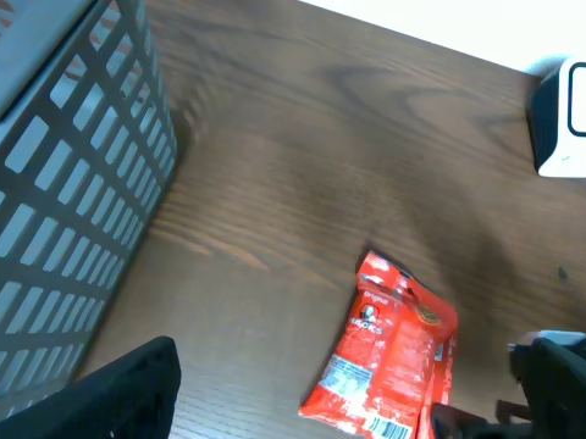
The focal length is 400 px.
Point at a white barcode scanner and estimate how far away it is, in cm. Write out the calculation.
Position in the image: (578, 111)
Endpoints: (576, 60), (576, 177)
Size in the image = 177 - 60 = 117 px
Actual size ≈ 13.9 cm
Distance = focal length * actual size / size in the image = 400 * 13.9 / 117 = 47.5 cm
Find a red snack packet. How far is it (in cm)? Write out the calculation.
Position in the image: (382, 384)
Endpoints: (342, 336), (449, 381)
Size in the image = sqrt((449 - 342)^2 + (381 - 336)^2) = 116 px
Actual size ≈ 11.6 cm
Distance = focal length * actual size / size in the image = 400 * 11.6 / 116 = 40.0 cm
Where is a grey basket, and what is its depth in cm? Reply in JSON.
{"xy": [67, 146], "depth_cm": 20.8}
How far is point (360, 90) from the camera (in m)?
0.496
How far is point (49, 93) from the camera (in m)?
0.172
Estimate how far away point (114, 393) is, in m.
0.072
